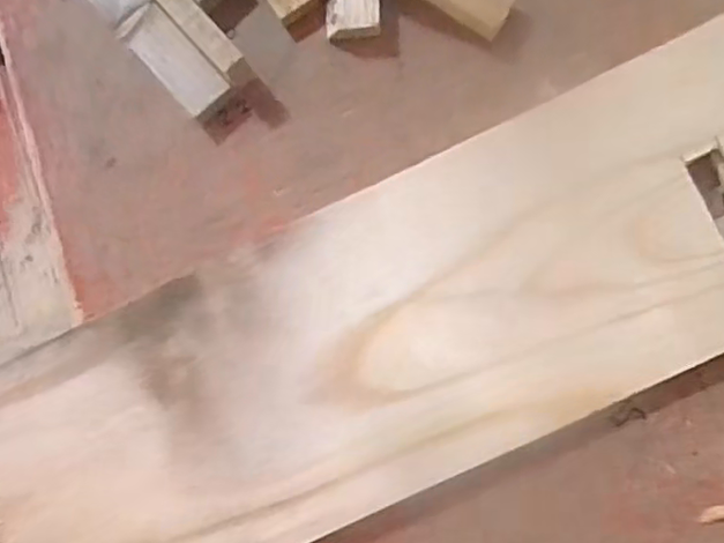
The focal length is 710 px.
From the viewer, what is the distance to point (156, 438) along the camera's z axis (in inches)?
18.90

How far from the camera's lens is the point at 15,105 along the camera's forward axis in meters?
0.542

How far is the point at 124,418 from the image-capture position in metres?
0.481

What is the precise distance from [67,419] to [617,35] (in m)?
0.456

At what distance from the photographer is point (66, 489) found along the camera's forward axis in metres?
0.480

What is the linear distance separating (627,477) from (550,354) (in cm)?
9.5

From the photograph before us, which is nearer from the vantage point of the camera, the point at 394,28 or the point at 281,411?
the point at 281,411

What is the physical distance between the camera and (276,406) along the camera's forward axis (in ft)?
1.540

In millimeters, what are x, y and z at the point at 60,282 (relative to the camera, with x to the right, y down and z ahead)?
(-214, 9, 525)

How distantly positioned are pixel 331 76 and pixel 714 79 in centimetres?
25.8

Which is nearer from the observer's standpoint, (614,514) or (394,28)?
(614,514)

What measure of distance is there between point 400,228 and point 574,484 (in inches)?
8.22

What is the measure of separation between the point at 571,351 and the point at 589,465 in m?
0.077

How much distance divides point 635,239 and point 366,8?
0.786 ft

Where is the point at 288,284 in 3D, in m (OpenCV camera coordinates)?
(-0.047, 0.010, 0.473)

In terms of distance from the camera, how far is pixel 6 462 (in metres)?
0.489

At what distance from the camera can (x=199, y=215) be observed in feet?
1.687

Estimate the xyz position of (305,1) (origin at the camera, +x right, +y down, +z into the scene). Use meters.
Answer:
(-0.038, -0.187, 0.512)

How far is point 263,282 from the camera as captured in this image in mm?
476

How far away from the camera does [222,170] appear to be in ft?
1.695

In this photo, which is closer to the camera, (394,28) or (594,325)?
(594,325)
